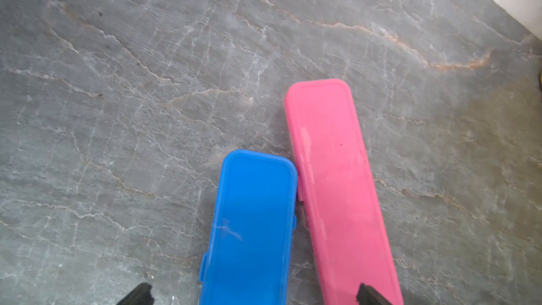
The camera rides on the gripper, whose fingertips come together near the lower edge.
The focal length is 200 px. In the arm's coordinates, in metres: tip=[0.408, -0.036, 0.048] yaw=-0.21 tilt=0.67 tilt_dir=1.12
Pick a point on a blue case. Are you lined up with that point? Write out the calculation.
Blue case: pixel (240, 244)
Spot straight below the gripper: (251, 286)
Gap right in the image ~ -0.005 m
Gap up in the image ~ 0.020 m
Image right, in the arm's axes = (cos(yaw), sin(yaw)) = (cos(-0.21), sin(-0.21)) = (0.978, -0.208)
Image up, in the arm's axes = (-sin(yaw), cos(yaw)) = (0.208, 0.978)
Move = gap right * image right + gap up * image up = -0.005 * (0.978, -0.208) + 0.020 * (0.208, 0.978) = (-0.001, 0.021) m
Target = tip + move = (0.408, -0.036) + (-0.001, 0.021) = (0.407, -0.015) m
Distance to move = sqrt((-0.001)**2 + 0.021**2) = 0.021 m
Lined up (within 0.02 m)? 0.021 >= 0.02, so no
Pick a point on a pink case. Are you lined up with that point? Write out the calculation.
Pink case: pixel (354, 259)
Spot straight below the gripper: (251, 286)
Gap right in the image ~ 0.067 m
Gap up in the image ~ 0.009 m
Image right, in the arm's axes = (cos(yaw), sin(yaw)) = (cos(-0.21), sin(-0.21)) = (0.978, -0.208)
Image up, in the arm's axes = (-sin(yaw), cos(yaw)) = (0.208, 0.978)
Move = gap right * image right + gap up * image up = 0.067 * (0.978, -0.208) + 0.009 * (0.208, 0.978) = (0.067, -0.005) m
Target = tip + move = (0.408, -0.036) + (0.067, -0.005) = (0.475, -0.041) m
Distance to move = sqrt(0.067**2 + (-0.005)**2) = 0.067 m
Lined up (within 0.02 m)? 0.067 >= 0.02, so no
